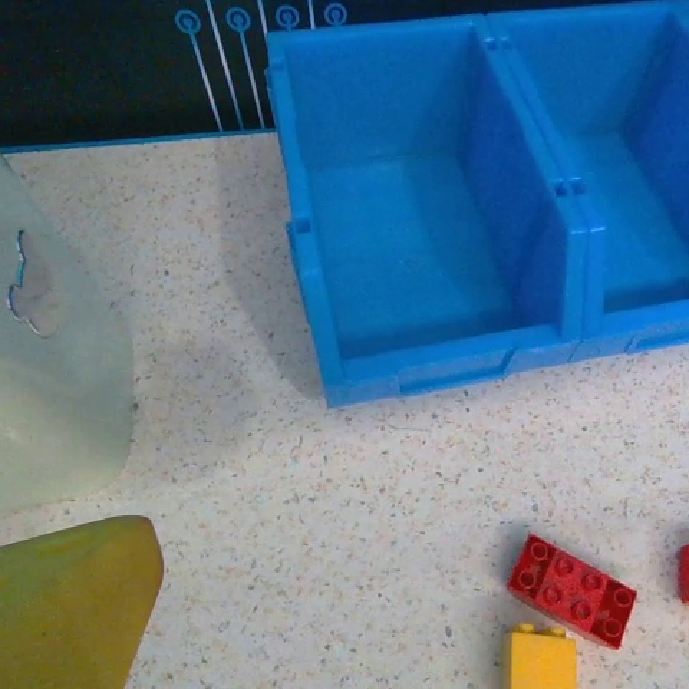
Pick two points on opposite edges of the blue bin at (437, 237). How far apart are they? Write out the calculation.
Physical size ≈ 14.3 cm
Opposite edges: (293, 221), (557, 180)
Size in the image = √((557 − 293)² + (221 − 180)²) = 267 px
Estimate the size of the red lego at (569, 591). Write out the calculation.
Physical size ≈ 6.2 cm
Opposite edges: (517, 563), (627, 623)
Size in the image = √((627 − 517)² + (623 − 563)²) = 125 px
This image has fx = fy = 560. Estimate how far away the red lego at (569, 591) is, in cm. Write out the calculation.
Depth = focal length × physical size ÷ size in the image = 560 × 6.2 ÷ 125 = 27.8 cm
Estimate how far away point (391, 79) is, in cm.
41.5
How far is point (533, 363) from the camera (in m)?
0.34
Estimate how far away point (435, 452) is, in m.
0.35
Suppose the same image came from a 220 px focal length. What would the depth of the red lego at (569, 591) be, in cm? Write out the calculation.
Depth = focal length × physical size ÷ size in the image = 220 × 6.2 ÷ 125 = 10.9 cm
